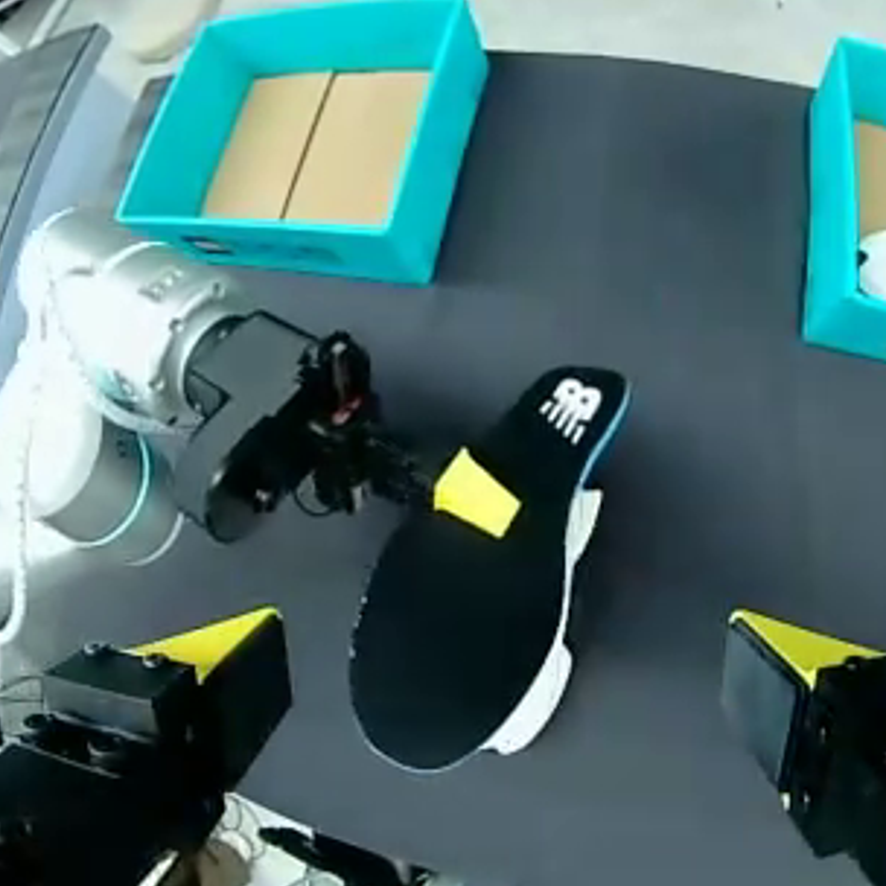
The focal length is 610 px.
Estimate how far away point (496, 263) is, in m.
0.64
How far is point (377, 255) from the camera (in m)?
0.58
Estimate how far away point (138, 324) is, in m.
0.30
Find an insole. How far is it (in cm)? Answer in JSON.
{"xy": [450, 660], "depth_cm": 23.8}
